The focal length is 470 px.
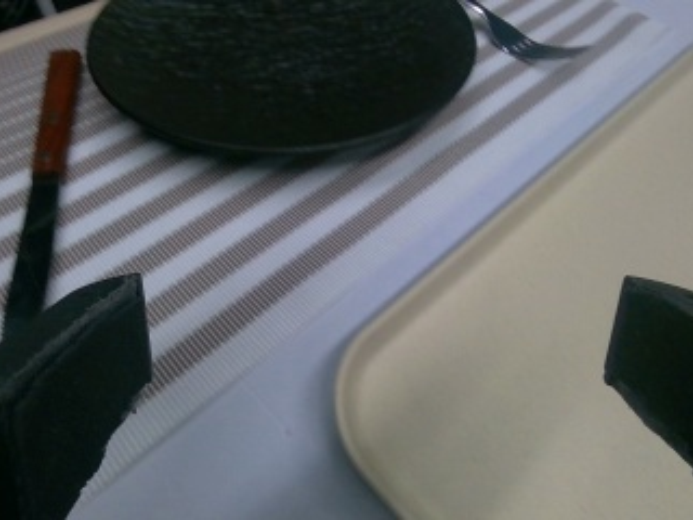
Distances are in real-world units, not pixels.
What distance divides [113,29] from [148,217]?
12.4 centimetres

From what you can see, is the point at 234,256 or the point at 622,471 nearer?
the point at 622,471

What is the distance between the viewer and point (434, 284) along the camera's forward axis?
0.179 metres

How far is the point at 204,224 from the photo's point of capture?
20.3 centimetres

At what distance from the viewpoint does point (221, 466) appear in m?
0.148

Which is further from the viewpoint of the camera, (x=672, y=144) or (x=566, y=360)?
(x=672, y=144)

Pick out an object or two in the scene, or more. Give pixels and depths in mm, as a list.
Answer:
- plate (278, 66): 259 mm

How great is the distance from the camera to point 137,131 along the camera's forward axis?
235 millimetres

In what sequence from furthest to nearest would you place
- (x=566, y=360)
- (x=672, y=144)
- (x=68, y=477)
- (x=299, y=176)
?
(x=672, y=144), (x=299, y=176), (x=566, y=360), (x=68, y=477)

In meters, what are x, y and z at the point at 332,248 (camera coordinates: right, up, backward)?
(-0.006, 0.005, -0.199)

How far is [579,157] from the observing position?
228 millimetres

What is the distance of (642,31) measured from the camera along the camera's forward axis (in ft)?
1.049

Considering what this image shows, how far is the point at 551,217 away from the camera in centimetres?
21.3

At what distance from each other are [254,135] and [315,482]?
0.143 meters

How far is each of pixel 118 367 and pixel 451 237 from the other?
0.515 ft

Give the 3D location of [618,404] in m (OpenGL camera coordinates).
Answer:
(0.095, -0.050, -0.165)

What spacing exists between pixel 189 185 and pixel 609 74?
10.05 inches

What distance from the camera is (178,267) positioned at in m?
0.189
